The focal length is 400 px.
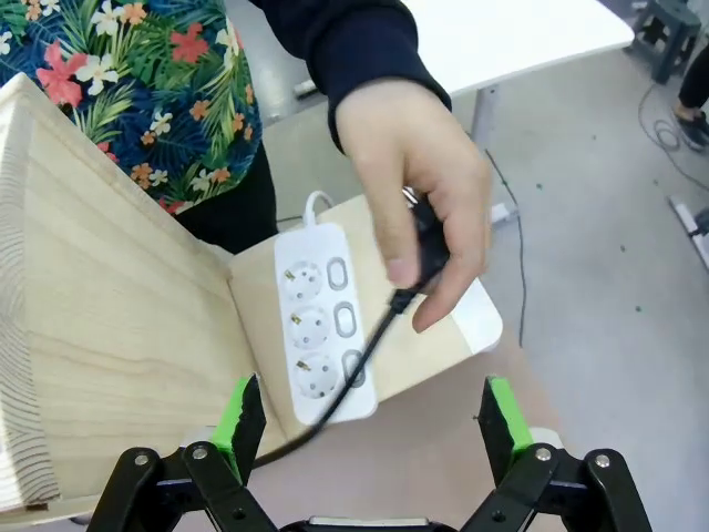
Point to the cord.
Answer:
(361,367)

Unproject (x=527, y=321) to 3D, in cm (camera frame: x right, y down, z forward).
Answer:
(58.1, 15.8, 125.9)

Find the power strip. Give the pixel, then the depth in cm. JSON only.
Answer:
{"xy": [316, 321], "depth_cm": 37.5}

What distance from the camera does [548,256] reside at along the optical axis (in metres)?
1.33

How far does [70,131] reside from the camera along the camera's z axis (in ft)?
0.57

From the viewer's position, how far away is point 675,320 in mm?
1182

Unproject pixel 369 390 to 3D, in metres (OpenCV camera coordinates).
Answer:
(0.013, 0.103, 0.348)

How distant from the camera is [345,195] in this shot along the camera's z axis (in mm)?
1519

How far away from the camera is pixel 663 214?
1336mm

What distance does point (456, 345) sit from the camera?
35.2cm

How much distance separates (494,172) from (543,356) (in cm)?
72.8

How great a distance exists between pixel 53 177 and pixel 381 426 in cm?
35.3

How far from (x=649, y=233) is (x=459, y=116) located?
0.95 metres

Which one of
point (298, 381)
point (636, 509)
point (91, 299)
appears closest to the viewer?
point (636, 509)

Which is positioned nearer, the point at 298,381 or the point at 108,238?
the point at 108,238

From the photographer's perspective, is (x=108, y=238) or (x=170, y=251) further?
(x=170, y=251)

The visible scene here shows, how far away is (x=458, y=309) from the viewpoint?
362 millimetres

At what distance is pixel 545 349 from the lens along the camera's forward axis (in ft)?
4.00

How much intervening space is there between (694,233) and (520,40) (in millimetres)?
1365
